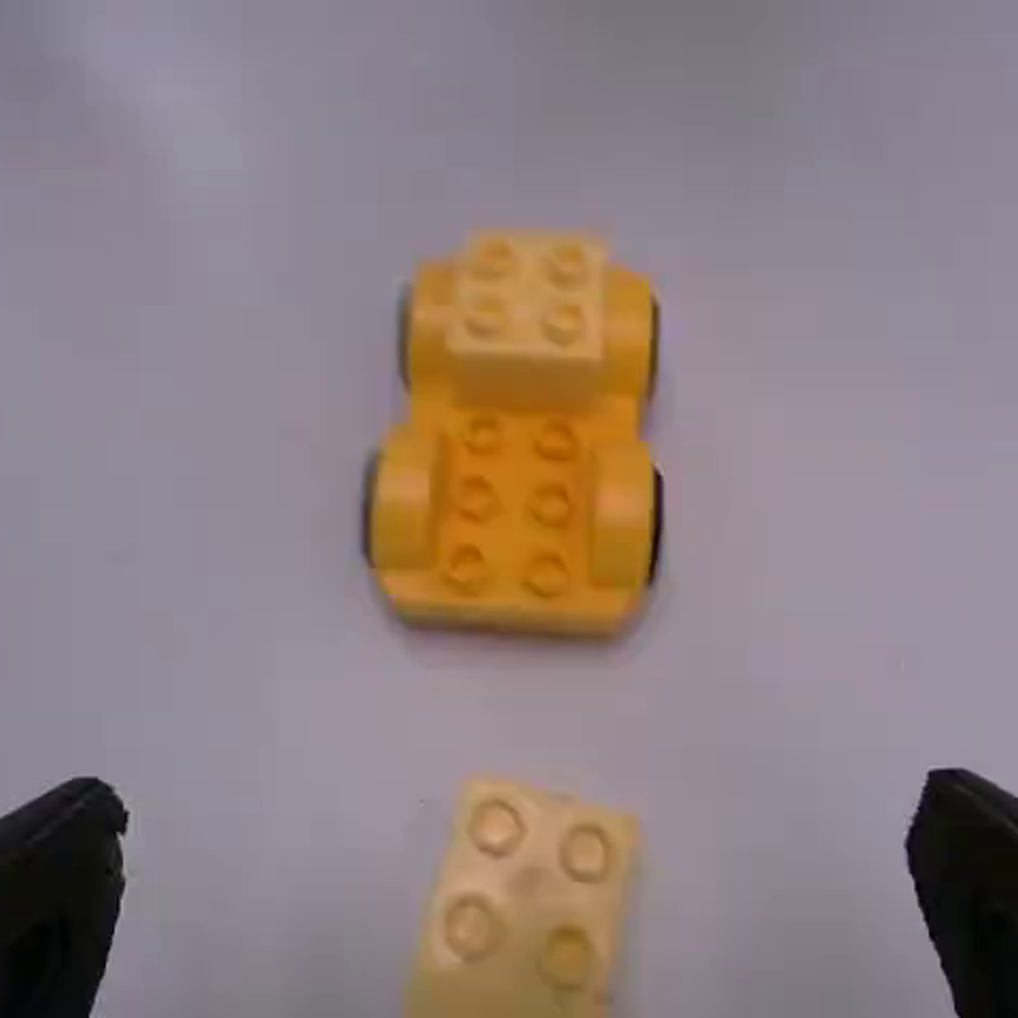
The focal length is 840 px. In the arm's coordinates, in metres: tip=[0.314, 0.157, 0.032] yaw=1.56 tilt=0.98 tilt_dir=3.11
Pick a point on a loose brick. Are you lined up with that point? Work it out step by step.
Loose brick: pixel (524, 902)
Spot straight below the gripper: (512, 882)
Offset right in the image: about 0.002 m
Offset up in the image: about -0.003 m
Image right, in the arm's axes = (cos(yaw), sin(yaw)) = (cos(1.56), sin(1.56)) = (0.011, 1.000)
Image up, in the arm's axes = (-sin(yaw), cos(yaw)) = (-1.000, 0.011)
Move = offset right * image right + offset up * image up = 0.002 * (0.011, 1.000) + (-0.003) * (-1.000, 0.011) = (0.003, 0.002) m
New position = tip + move = (0.314, 0.157) + (0.003, 0.002) = (0.317, 0.159) m
Distance to move = sqrt(0.003^2 + 0.002^2) = 0.004 m
Lined up (within 0.02 m)? 0.004 < 0.02, so yes
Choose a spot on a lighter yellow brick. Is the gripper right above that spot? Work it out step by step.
Lighter yellow brick: pixel (529, 319)
Spot straight below the gripper: (512, 882)
Offset right in the image: about 0.003 m
Offset up in the image: about 0.109 m
Image right, in the arm's axes = (cos(yaw), sin(yaw)) = (cos(1.56), sin(1.56)) = (0.011, 1.000)
Image up, in the arm's axes = (-sin(yaw), cos(yaw)) = (-1.000, 0.011)
Move = offset right * image right + offset up * image up = 0.003 * (0.011, 1.000) + 0.109 * (-1.000, 0.011) = (-0.109, 0.004) m
New position = tip + move = (0.314, 0.157) + (-0.109, 0.004) = (0.205, 0.161) m
Distance to move = sqrt((-0.109)^2 + 0.004^2) = 0.109 m
Lined up (within 0.02 m)? 0.109 >= 0.02, so no
